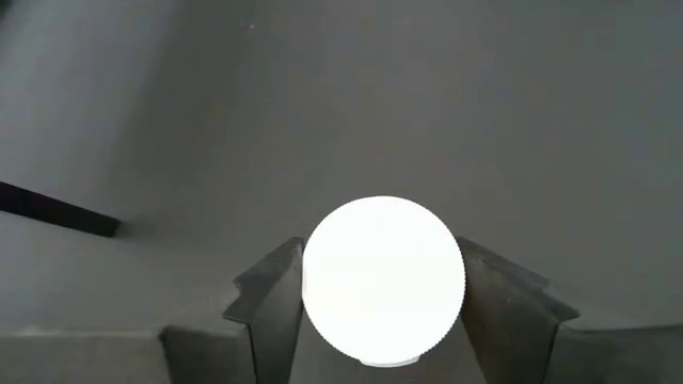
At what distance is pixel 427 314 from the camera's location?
90mm

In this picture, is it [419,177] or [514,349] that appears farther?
[419,177]

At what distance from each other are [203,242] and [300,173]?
0.205ft

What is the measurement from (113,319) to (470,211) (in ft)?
0.61

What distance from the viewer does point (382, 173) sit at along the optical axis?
176 mm

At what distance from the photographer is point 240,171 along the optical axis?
0.19 meters

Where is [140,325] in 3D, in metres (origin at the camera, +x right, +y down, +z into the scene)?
(-0.103, 0.066, 0.173)

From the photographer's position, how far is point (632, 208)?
0.15 metres

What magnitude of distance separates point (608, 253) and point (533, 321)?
116 mm

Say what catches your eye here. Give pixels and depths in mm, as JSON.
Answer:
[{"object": "round white cap", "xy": [319, 288], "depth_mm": 97}]

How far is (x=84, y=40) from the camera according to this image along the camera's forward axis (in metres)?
0.24

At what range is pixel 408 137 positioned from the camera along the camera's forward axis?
179mm

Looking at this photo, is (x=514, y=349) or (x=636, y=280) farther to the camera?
(x=636, y=280)

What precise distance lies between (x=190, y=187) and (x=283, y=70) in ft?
0.28

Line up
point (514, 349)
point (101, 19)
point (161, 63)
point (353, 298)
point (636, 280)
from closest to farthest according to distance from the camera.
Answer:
point (514, 349), point (353, 298), point (636, 280), point (161, 63), point (101, 19)

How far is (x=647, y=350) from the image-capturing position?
40mm

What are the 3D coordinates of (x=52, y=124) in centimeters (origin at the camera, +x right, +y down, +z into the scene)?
(-19.2, -4.7, 22.5)

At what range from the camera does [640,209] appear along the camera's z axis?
15.0cm
